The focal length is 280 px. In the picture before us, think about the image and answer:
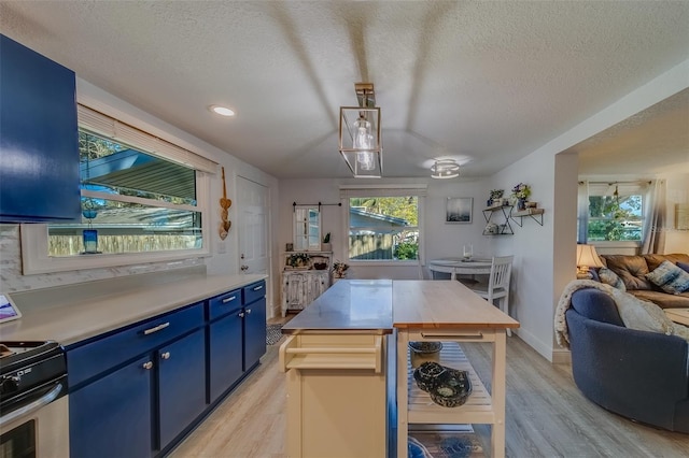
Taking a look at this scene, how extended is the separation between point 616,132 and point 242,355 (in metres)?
3.47

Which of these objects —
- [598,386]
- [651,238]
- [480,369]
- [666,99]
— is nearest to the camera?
[666,99]

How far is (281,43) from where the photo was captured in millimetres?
1339

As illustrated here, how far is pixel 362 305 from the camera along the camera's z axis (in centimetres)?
167

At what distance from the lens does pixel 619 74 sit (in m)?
1.61

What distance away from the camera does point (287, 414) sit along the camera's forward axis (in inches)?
51.6

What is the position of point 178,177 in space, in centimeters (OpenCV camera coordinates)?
(-154, -47, 259)

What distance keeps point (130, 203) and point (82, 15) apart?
1.27 metres

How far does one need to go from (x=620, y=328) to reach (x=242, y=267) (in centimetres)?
346

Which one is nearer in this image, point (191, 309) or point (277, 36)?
point (277, 36)

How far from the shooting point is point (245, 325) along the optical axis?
2.39 meters

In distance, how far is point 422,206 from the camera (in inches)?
183

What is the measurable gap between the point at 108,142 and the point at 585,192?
5.71 metres

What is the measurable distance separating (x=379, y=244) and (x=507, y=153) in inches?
91.1

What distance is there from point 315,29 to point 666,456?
297 cm

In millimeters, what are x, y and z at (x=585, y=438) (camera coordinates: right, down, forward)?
(1504, 1309, 1749)

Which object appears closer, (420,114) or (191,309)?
(191,309)

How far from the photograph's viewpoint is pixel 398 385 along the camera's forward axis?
137 cm

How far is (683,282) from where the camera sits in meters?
3.49

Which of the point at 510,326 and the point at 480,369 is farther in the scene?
the point at 480,369

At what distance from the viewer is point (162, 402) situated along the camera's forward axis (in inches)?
60.7

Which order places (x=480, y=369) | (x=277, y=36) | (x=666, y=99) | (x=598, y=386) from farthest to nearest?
(x=480, y=369) → (x=598, y=386) → (x=666, y=99) → (x=277, y=36)

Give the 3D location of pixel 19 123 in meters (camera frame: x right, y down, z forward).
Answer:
(-1.34, -0.44, 1.15)
